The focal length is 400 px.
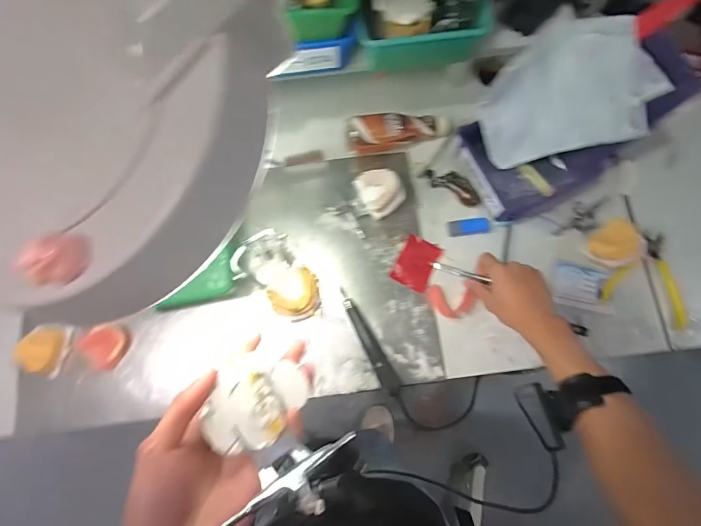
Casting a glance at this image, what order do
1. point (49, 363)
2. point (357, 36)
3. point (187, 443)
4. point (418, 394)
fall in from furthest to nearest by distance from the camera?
point (418, 394), point (49, 363), point (357, 36), point (187, 443)

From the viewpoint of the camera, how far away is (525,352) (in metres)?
0.560

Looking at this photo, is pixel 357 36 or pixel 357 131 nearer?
pixel 357 36

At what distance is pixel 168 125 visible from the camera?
0.193 meters

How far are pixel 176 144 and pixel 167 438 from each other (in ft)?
0.573

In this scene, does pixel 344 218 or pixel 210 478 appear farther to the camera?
pixel 344 218

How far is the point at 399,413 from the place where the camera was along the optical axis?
4.242ft

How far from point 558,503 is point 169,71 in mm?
1389

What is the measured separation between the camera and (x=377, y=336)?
583 millimetres

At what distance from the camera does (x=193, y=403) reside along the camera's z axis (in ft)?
0.850

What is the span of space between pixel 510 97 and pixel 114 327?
0.670 metres

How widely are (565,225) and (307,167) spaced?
417 millimetres

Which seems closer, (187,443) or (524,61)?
(187,443)

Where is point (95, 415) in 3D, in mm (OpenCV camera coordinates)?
(-361, 217, 565)

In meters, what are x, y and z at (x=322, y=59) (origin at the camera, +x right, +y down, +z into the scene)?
(-0.035, -0.255, 0.500)

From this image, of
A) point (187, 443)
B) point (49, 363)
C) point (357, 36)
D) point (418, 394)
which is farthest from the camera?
point (418, 394)

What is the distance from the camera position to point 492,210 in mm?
607

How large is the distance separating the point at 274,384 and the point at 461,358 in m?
0.366

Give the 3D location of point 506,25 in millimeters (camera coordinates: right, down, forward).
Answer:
(223, -340, 571)

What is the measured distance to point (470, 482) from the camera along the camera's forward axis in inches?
46.74

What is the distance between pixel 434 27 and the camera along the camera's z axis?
50.0 centimetres

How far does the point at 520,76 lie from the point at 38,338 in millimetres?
779

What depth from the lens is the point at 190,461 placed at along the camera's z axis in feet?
0.818
